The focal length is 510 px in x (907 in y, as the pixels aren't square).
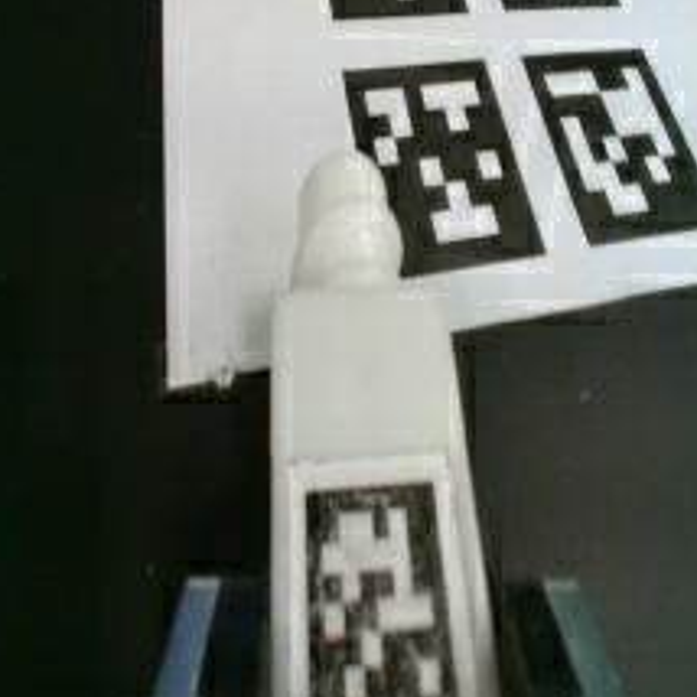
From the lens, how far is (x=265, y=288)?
0.124 m

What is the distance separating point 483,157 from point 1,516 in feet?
0.417

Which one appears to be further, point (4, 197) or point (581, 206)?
point (581, 206)

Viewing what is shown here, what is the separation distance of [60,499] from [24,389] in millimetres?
18

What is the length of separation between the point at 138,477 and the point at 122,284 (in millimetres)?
30

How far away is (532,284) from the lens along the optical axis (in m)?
0.135

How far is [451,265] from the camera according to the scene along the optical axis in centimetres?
13.4

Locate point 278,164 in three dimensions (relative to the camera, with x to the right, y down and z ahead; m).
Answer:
(-0.019, -0.028, 0.139)

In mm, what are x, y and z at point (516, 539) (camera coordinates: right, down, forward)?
(36, 23, 110)

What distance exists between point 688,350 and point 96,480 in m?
0.143

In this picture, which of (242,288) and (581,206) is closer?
(242,288)

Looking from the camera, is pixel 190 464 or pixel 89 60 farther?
pixel 89 60

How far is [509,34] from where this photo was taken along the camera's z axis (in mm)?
172

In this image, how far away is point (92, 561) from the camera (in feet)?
0.322

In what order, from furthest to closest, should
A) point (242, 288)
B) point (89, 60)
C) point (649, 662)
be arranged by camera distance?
point (89, 60), point (242, 288), point (649, 662)

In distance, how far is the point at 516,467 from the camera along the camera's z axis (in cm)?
11.6

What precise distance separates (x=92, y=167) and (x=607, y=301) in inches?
5.31

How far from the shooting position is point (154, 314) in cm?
11.9

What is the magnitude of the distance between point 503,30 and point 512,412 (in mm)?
87

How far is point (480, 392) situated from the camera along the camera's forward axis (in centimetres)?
12.1

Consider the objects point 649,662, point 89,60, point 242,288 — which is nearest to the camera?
point 649,662

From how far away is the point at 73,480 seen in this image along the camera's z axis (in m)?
0.103

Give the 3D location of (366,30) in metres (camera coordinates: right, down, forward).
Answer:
(0.006, -0.057, 0.164)
